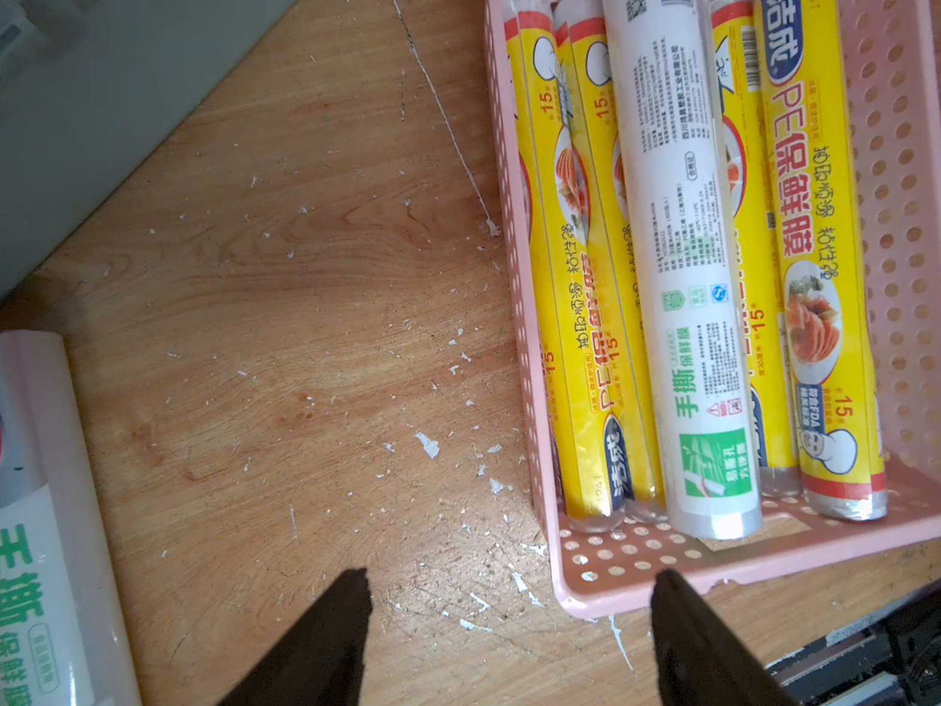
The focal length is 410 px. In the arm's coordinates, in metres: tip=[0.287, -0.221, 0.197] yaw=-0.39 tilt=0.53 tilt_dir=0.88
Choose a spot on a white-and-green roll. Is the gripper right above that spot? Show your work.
White-and-green roll: pixel (32, 560)
Where the gripper would land: (456, 446)
Offset right in the picture ~ -0.207 m
Offset up in the picture ~ -0.039 m
Picture right, in the arm's axes = (cos(yaw), sin(yaw)) = (cos(-0.39), sin(-0.39)) = (0.925, -0.380)
Picture up, in the arm's axes = (-sin(yaw), cos(yaw)) = (0.380, 0.925)
Move = offset right * picture right + offset up * picture up = -0.207 * (0.925, -0.380) + (-0.039) * (0.380, 0.925) = (-0.206, 0.043) m
New position = tip + move = (0.287, -0.221) + (-0.206, 0.043) = (0.081, -0.178) m
Distance to move = sqrt((-0.206)**2 + 0.043**2) = 0.210 m
Lined up (within 0.02 m)? 0.210 >= 0.02, so no
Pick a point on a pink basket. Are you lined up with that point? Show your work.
Pink basket: pixel (630, 588)
Where the gripper would land: (456, 446)
Offset right in the picture ~ 0.082 m
Offset up in the picture ~ -0.055 m
Picture right, in the arm's axes = (cos(yaw), sin(yaw)) = (cos(-0.39), sin(-0.39)) = (0.925, -0.380)
Picture up, in the arm's axes = (-sin(yaw), cos(yaw)) = (0.380, 0.925)
Move = offset right * picture right + offset up * picture up = 0.082 * (0.925, -0.380) + (-0.055) * (0.380, 0.925) = (0.055, -0.082) m
New position = tip + move = (0.287, -0.221) + (0.055, -0.082) = (0.342, -0.303) m
Distance to move = sqrt(0.055**2 + (-0.082)**2) = 0.099 m
Lined up (within 0.02 m)? 0.099 >= 0.02, so no
